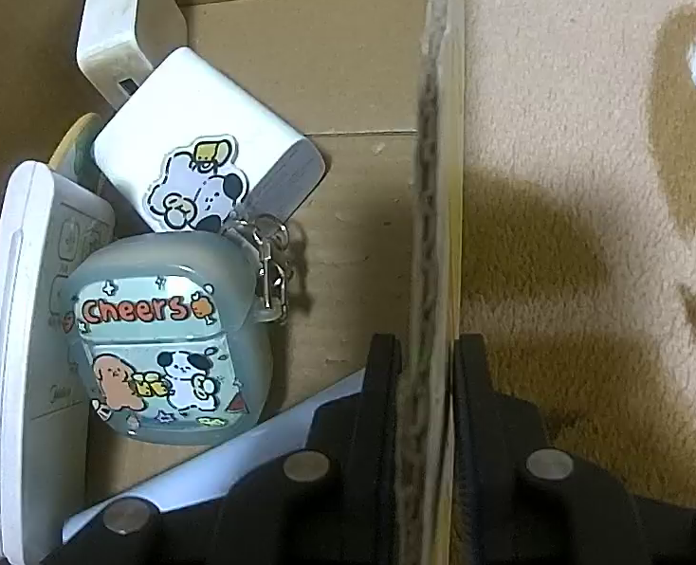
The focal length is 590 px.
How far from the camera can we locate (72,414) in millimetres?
149

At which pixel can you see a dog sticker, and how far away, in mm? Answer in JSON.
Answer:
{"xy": [204, 157], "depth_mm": 168}

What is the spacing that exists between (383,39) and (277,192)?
0.078 metres

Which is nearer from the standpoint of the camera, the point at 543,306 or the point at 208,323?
the point at 208,323

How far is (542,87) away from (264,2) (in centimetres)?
11.9

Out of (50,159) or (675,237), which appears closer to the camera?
(675,237)

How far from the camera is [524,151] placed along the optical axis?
0.593ft

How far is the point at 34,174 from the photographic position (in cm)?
13.2

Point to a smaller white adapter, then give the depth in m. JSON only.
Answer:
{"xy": [123, 29], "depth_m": 0.171}

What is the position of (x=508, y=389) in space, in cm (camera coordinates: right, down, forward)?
(4.4, 3.1, 15.8)

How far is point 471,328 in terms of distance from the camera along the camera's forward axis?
0.166m

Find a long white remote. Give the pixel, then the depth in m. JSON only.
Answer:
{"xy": [33, 361], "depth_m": 0.131}

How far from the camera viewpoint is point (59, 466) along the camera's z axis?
14.4cm

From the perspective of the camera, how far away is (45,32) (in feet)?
0.571

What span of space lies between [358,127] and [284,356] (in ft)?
0.262

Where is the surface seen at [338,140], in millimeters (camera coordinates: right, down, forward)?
(-3, -47, 193)

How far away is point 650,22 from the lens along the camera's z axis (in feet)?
0.613

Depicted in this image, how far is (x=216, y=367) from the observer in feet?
0.474

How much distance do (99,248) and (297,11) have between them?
0.408ft

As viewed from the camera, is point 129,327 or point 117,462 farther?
point 117,462
